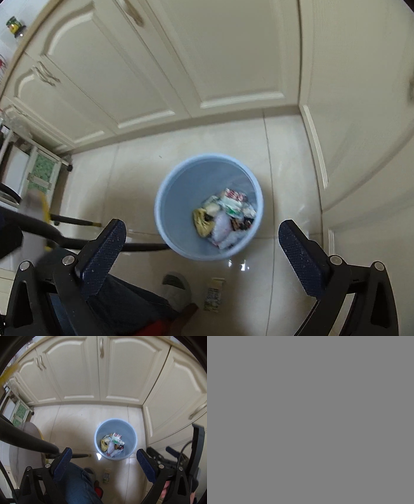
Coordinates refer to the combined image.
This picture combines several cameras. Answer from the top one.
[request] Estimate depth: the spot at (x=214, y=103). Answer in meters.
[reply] About 0.633m.
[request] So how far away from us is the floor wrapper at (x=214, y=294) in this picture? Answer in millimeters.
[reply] About 509mm.
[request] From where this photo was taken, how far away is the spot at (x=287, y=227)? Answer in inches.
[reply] About 3.3in.
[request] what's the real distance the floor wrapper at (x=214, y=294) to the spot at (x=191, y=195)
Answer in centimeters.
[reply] About 35.5cm.
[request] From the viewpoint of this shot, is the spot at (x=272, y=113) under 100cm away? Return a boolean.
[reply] True
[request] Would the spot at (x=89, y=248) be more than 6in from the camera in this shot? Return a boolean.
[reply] False
